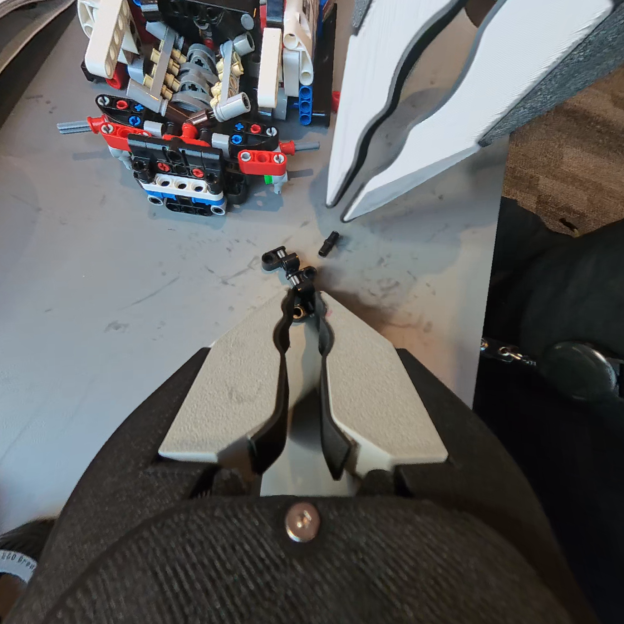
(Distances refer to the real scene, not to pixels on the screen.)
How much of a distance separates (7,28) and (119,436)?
9.28 inches

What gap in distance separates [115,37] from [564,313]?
275mm

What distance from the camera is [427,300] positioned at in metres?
0.166

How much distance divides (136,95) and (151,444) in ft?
0.489

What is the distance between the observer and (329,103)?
17.9cm

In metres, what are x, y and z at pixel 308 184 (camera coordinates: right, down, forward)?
(-0.003, -0.076, 0.175)

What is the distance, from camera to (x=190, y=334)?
14.1 cm

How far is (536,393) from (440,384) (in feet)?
0.433

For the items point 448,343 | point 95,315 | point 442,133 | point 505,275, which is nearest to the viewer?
point 442,133

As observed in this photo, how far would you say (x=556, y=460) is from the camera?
0.156 metres

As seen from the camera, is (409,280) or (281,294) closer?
(281,294)

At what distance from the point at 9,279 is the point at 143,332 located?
0.221 ft

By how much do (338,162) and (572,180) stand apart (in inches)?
59.57

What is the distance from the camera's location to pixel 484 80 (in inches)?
3.96

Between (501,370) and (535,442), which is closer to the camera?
(535,442)

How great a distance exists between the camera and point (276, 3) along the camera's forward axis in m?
0.138

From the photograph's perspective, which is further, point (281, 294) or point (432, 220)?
point (432, 220)

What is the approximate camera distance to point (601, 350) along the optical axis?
5.99 inches

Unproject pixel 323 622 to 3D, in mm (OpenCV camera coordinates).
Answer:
(1, 43, 38)

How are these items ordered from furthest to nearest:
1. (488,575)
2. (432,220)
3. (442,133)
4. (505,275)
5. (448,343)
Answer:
(505,275) > (432,220) > (448,343) > (442,133) > (488,575)

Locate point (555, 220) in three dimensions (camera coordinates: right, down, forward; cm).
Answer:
(89.8, -33.6, 110.4)

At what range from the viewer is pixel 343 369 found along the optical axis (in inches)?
3.40

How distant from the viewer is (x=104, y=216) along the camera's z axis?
0.150 m
